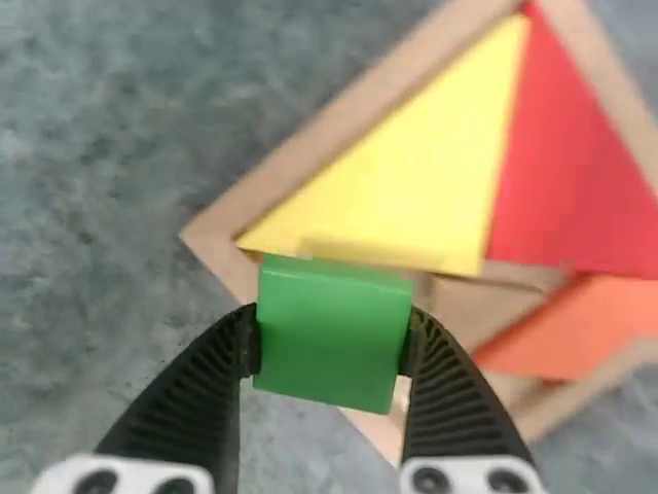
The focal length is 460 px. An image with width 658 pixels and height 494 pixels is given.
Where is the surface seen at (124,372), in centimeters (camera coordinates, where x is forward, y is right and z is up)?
(14.9, -6.8, -4.0)

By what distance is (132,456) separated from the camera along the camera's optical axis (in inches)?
3.02

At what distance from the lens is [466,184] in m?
0.129

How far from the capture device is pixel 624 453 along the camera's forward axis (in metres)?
0.168

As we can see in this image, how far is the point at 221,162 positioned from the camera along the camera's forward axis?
0.438 feet

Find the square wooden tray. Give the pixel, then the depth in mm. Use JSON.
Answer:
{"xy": [214, 233], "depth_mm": 129}

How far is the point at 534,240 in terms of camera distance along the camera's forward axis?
135 mm

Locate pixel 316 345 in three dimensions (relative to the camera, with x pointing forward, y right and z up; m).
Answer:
(0.115, -0.006, -0.024)

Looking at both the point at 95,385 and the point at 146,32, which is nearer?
the point at 146,32

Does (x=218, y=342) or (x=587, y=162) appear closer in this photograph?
(x=218, y=342)

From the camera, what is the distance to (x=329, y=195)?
0.129 metres

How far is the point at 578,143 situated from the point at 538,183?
0.015 meters

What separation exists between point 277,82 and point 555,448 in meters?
0.154

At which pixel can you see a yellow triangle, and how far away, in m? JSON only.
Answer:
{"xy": [411, 201], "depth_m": 0.130}

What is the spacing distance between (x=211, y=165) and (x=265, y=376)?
2.41 inches

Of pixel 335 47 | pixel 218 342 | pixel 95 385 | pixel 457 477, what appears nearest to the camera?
pixel 457 477

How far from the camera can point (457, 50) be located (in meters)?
0.122

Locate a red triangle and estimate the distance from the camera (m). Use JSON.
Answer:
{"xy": [571, 170], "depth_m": 0.130}

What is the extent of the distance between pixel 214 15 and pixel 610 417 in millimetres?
181

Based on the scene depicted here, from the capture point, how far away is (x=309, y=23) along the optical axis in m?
0.126
